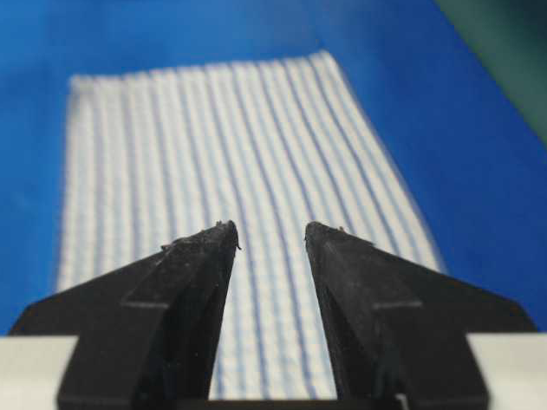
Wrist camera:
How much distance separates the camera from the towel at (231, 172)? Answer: 43.0 cm
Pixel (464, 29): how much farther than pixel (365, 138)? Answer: 9.0 cm
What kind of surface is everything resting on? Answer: It's a plain, deep blue surface, with a dark green area at the upper right corner.
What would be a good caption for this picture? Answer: A robot's dark gripper fingers hover over a striped cloth laid out flat.
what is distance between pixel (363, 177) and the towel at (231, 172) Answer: 10.1 cm
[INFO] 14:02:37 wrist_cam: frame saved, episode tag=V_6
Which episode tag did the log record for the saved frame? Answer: The log recorded the episode tag V_6.
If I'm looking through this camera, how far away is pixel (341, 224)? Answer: 40.1 cm
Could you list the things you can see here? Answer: Striped cloth, black gripper fingers, blue surface, green strip
